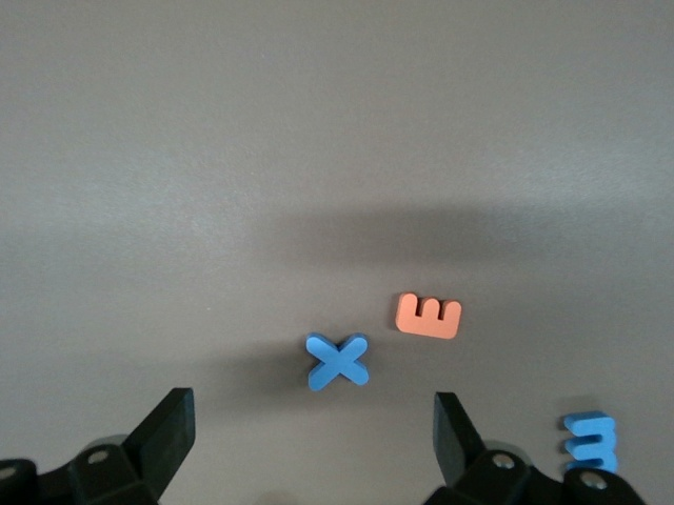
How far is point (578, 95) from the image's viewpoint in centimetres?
21.3

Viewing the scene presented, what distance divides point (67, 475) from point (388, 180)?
0.174 m

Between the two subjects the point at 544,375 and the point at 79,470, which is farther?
the point at 544,375

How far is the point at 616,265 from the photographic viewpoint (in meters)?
0.222

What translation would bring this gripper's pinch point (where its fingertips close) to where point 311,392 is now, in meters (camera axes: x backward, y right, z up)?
(-0.058, -0.005, -0.012)

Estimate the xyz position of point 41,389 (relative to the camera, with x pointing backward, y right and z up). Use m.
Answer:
(-0.216, -0.160, -0.071)

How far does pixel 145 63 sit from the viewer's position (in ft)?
0.667

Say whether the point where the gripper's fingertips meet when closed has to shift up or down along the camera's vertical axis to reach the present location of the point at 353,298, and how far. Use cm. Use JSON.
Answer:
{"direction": "up", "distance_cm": 4.0}

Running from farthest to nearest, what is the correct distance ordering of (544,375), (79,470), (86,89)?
(544,375)
(86,89)
(79,470)

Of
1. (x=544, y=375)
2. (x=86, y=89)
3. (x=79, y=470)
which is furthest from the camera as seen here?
(x=544, y=375)

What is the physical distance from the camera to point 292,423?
0.223 metres

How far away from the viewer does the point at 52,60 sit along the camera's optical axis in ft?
0.661

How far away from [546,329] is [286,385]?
145 mm

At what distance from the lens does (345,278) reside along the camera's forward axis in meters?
0.217

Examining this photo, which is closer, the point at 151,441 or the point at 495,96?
the point at 151,441

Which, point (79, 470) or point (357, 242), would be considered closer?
point (79, 470)

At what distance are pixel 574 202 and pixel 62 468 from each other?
0.798 ft

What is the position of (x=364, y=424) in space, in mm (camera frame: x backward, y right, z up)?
(-225, 14, -93)

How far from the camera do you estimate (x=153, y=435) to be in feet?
0.384

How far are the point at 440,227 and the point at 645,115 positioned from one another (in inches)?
4.89

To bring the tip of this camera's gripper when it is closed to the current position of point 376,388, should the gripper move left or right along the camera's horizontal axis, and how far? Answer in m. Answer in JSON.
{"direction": "right", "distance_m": 0.030}

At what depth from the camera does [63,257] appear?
210mm

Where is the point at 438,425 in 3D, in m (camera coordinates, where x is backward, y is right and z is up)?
(-0.142, 0.034, -0.059)

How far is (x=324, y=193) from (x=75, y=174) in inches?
5.04

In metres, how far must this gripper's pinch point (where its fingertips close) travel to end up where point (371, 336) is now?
0.065

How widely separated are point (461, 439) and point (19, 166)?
23.8 cm

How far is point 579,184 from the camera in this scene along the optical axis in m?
0.217
